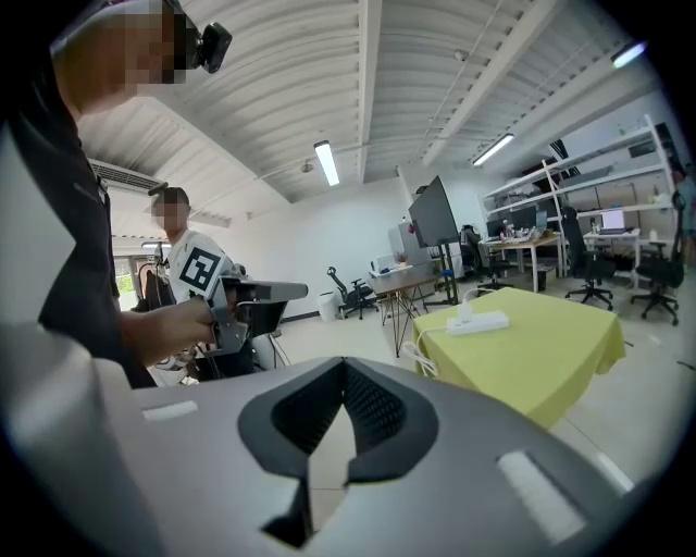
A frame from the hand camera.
Input: Can you tell me which is farther away, the spot at x=263, y=230 or the power strip seen at x=477, y=322?
Output: the spot at x=263, y=230
Input: How far does the spot at x=369, y=165 lie from the point of view of this shot? Report lengths in m.
Output: 2.95 m
Input: Please determine how far apart the power strip seen at x=477, y=322 and the spot at x=239, y=280 are. Report lengths in m.
Output: 0.67 m
Input: I need to know: is the spot at x=370, y=338 over 5 m from the camera?
Output: no
Input: How far away does the spot at x=305, y=226 sit from the point where this was shot? Report lengths in m.
Output: 3.49 m
